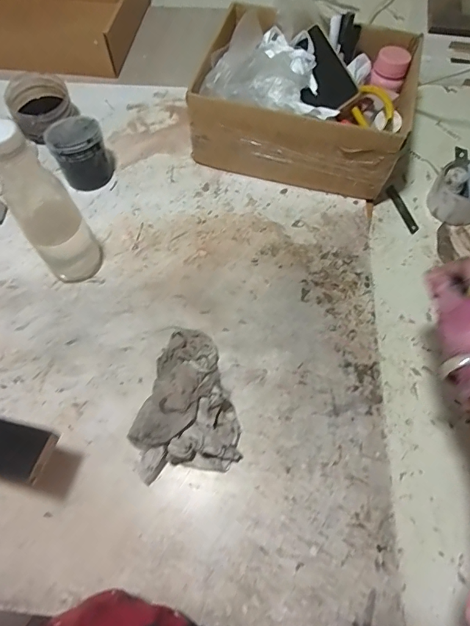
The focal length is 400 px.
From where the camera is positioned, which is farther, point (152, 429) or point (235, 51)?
point (235, 51)

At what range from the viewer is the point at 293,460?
1.533ft

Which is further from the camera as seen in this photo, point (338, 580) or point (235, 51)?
point (235, 51)

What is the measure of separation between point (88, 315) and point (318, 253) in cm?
34.5

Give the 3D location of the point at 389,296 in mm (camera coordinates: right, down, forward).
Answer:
(224, -25, 591)

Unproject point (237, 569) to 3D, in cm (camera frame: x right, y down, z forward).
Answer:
(0.2, 26.4, 41.7)

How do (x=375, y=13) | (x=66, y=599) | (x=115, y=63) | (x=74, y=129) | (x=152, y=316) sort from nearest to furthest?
(x=66, y=599) → (x=152, y=316) → (x=74, y=129) → (x=115, y=63) → (x=375, y=13)

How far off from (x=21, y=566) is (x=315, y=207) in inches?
23.71

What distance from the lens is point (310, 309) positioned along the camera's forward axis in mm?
560

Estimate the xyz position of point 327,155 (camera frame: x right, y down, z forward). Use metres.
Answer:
(0.136, -0.232, 0.597)

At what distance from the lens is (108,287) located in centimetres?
58.0

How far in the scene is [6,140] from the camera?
1.283ft

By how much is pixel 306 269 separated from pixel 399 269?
14.4 centimetres

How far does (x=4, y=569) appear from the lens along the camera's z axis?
1.387 ft

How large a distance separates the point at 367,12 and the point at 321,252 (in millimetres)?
677

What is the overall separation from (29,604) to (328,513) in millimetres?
321

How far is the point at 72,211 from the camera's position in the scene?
1.672ft

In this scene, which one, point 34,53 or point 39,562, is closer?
point 39,562

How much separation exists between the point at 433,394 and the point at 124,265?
18.03 inches

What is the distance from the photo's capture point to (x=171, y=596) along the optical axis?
40.8 centimetres

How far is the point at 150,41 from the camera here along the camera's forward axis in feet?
2.847

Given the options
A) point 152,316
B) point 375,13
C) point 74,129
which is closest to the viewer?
point 152,316

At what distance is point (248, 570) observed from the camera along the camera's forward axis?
417 millimetres
